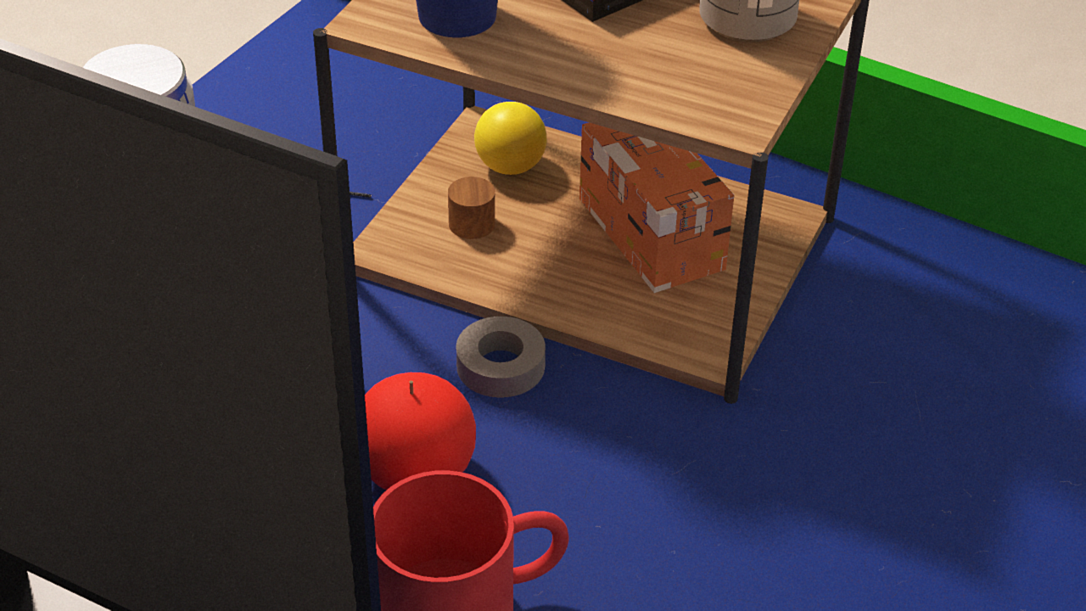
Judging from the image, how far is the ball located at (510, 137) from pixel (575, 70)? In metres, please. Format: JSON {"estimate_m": 0.21}
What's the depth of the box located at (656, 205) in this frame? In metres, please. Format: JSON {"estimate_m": 1.26}
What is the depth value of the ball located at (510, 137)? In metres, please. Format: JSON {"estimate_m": 1.36}
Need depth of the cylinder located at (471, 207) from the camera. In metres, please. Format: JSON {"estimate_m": 1.32}
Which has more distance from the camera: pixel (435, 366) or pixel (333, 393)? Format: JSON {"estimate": "pixel (435, 366)"}
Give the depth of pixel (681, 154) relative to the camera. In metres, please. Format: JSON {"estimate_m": 1.30}
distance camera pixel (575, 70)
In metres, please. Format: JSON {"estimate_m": 1.16}
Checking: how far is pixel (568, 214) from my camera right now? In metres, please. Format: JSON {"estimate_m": 1.36}
